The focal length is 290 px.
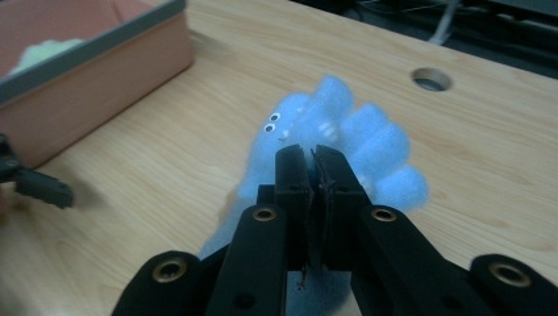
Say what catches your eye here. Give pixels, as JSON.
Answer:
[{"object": "blue plush toy", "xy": [342, 132]}]

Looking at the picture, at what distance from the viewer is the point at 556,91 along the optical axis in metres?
0.343

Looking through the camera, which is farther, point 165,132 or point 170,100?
point 170,100

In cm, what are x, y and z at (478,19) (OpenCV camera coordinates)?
(104.3, -72.4, 148.1)

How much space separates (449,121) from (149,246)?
1.061 feet

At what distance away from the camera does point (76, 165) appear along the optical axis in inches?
11.04

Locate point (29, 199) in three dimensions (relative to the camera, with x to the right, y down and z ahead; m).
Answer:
(-0.225, 0.038, 0.256)

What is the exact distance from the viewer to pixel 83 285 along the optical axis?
0.692 ft

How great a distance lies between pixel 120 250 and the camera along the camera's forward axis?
8.93 inches

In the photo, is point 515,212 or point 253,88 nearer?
point 515,212

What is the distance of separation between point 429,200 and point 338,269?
20.7 cm

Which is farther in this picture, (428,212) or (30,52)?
(30,52)

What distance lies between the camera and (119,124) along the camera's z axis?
315 mm

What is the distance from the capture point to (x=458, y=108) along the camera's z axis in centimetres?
32.6

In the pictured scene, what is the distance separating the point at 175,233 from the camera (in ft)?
0.771

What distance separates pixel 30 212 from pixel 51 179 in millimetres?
63

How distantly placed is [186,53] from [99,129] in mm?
138

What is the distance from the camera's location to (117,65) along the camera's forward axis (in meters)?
0.291
